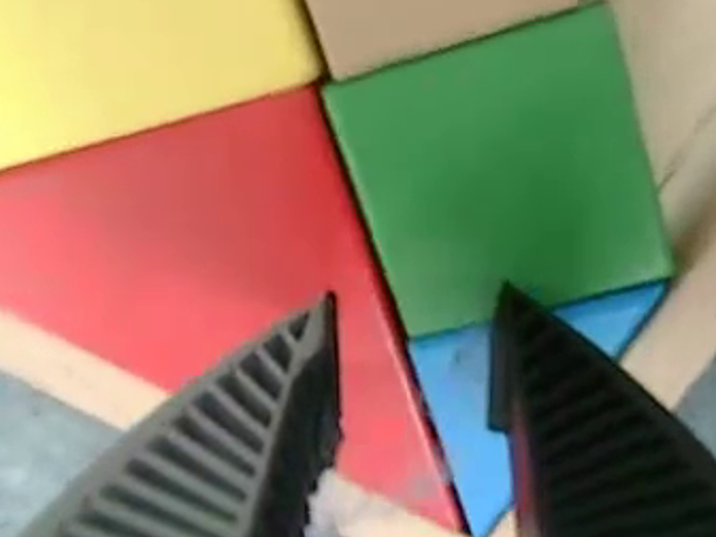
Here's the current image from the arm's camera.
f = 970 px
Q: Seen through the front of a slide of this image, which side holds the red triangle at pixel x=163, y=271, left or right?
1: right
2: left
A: 2
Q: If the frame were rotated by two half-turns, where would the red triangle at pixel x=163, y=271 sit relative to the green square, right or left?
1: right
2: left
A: 2
